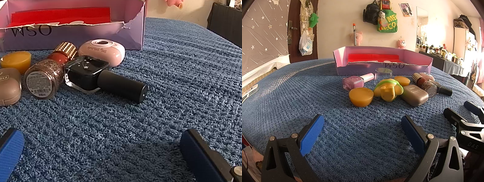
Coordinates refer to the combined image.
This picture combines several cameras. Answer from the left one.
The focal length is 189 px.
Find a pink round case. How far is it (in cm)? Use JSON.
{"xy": [101, 51], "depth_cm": 20.0}
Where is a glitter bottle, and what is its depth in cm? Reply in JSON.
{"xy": [48, 73], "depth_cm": 15.0}
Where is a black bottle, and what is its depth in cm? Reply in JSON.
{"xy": [104, 79], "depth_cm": 15.9}
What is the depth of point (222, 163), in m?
0.065
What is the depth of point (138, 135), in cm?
11.7
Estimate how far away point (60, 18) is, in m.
0.438
